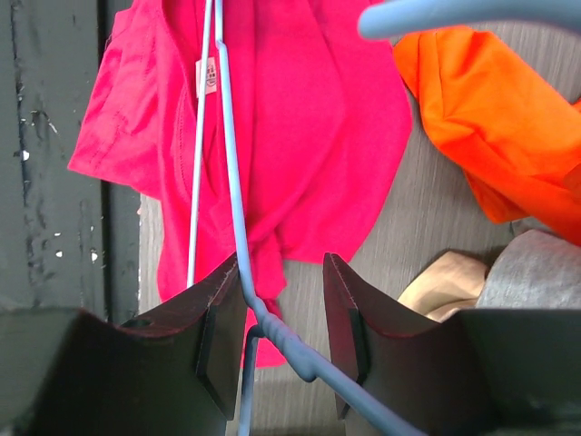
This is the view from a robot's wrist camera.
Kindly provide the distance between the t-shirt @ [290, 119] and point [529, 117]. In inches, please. 8.3
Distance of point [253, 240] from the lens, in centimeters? 29.5
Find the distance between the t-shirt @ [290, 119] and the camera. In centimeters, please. 28.8
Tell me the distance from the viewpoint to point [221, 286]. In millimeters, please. 103
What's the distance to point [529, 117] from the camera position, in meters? 0.308
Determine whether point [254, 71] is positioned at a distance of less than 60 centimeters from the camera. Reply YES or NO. YES.
